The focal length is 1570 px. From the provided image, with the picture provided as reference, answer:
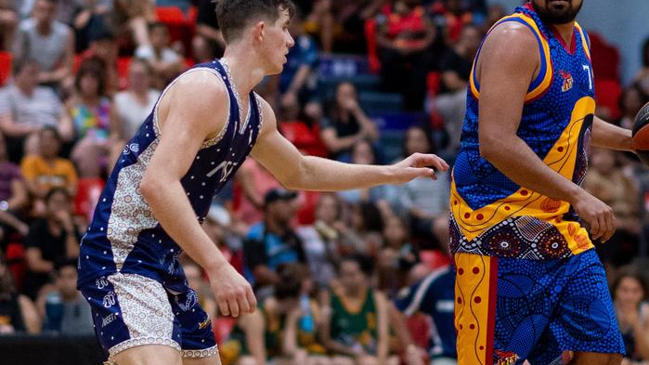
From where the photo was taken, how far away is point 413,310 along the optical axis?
11.2m

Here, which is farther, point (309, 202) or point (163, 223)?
point (309, 202)

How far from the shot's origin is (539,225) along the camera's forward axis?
5.28 m

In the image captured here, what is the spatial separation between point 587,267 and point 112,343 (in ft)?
5.44

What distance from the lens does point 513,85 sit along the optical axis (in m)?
5.17

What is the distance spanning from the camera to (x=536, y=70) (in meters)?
5.24

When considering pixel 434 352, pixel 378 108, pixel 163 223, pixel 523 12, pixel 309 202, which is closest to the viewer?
pixel 163 223

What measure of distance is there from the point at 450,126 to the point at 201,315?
1062cm

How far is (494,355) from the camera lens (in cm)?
528

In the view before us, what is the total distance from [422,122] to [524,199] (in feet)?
35.1

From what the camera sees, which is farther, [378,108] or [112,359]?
[378,108]

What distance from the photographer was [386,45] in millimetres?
16961

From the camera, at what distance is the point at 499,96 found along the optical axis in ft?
17.0

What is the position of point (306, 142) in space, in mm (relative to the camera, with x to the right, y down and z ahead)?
(-163, -368, 14482)

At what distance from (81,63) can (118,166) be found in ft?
29.4

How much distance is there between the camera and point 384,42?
16976mm

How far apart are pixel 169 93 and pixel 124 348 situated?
0.77 meters

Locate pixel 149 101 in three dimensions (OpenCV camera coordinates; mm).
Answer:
(-1481, -685, 13337)

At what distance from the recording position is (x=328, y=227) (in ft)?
42.2

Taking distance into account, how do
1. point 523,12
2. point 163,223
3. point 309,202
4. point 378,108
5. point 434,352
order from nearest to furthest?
point 163,223 < point 523,12 < point 434,352 < point 309,202 < point 378,108

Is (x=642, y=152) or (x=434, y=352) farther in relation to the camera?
(x=434, y=352)

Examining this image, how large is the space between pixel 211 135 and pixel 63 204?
6849mm

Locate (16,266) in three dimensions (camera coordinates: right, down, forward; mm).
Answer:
(-2270, 615, 11603)
